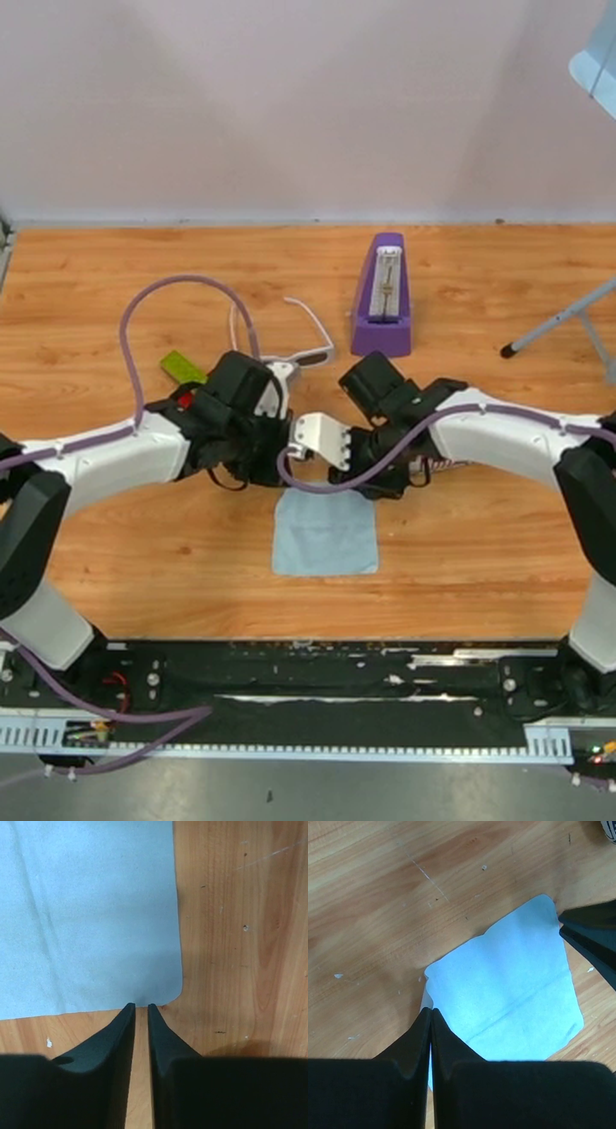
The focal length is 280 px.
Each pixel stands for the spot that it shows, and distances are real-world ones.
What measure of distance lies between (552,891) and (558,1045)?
0.434 feet

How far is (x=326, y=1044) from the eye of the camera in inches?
6.03

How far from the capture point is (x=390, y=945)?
153 millimetres

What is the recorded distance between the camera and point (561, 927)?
19.8cm

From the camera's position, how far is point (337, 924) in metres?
0.136

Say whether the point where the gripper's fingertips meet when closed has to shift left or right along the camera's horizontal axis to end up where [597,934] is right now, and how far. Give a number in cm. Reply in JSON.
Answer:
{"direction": "right", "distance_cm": 8.7}

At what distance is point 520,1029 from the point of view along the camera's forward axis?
0.223 metres

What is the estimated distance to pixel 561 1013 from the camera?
238 millimetres

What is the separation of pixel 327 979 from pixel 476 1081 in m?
0.133

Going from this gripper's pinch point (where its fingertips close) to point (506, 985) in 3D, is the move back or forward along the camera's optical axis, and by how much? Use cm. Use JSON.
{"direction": "forward", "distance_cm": 5.3}

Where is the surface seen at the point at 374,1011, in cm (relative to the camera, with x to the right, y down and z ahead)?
(-5.3, 2.2, 16.1)

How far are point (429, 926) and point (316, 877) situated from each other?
64 mm

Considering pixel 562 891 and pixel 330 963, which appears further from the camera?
pixel 562 891

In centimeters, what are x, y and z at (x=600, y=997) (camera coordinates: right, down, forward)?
(11.9, 2.0, 25.5)

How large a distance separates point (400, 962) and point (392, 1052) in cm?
8.4

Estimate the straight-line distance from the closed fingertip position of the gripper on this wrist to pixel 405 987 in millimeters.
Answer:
27

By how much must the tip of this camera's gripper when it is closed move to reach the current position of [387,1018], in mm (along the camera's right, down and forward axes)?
(-28, 7, 18)

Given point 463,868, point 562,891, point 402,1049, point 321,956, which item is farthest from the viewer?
point 562,891

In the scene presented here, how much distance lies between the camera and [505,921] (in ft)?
0.602

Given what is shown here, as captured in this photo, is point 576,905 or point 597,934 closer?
point 597,934

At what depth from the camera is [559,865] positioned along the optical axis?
0.190m

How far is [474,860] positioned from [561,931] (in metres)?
0.079

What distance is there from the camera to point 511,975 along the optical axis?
200mm

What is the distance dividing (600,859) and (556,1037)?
5.55 inches

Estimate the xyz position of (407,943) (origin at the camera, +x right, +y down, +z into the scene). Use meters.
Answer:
(-0.032, -0.018, 0.157)

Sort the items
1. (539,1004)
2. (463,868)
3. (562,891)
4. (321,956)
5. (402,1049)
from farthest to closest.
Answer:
(539,1004)
(562,891)
(463,868)
(321,956)
(402,1049)
